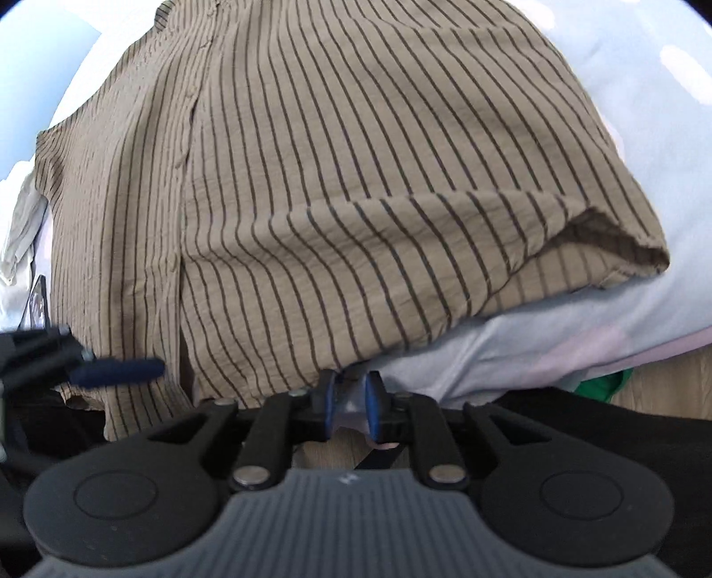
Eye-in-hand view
Query: For this image, determine the depth of the surface at x=246, y=383. [centimeters] Just the number.
Result: 16.4
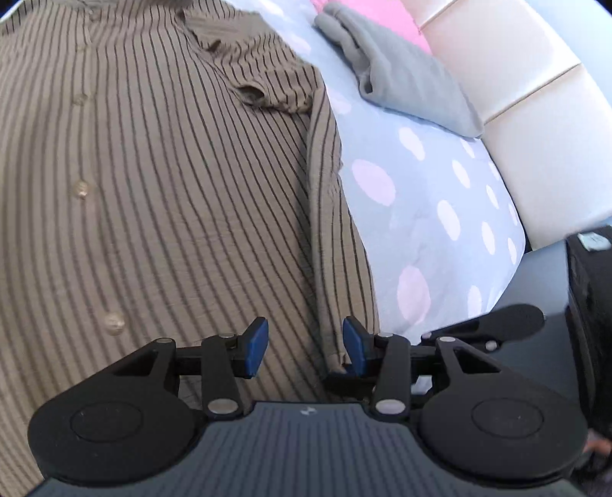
Query: For this image, determine the depth of the surface at x=487, y=299. [centimeters] Just the number.
Result: 41.7
